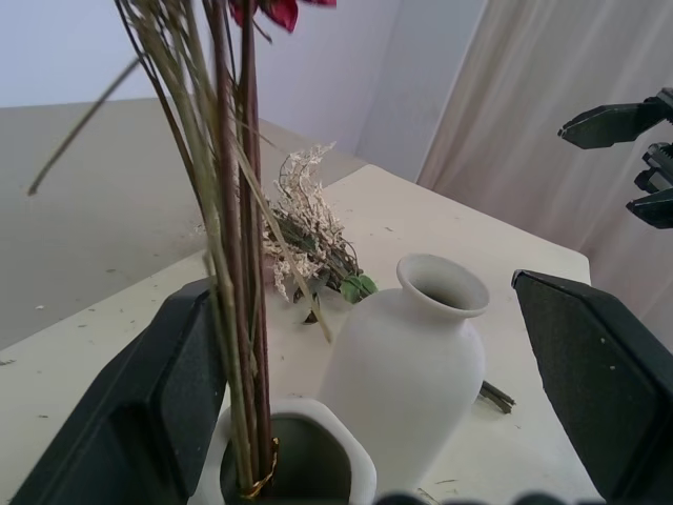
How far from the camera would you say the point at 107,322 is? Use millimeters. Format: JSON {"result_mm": 301}
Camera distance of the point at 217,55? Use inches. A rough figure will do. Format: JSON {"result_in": 3}
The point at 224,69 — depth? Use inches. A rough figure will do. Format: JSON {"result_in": 3}
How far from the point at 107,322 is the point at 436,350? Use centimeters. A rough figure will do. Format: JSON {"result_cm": 24}
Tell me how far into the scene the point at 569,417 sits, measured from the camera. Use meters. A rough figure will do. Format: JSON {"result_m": 0.08}
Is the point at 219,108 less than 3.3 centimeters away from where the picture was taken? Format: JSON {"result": false}
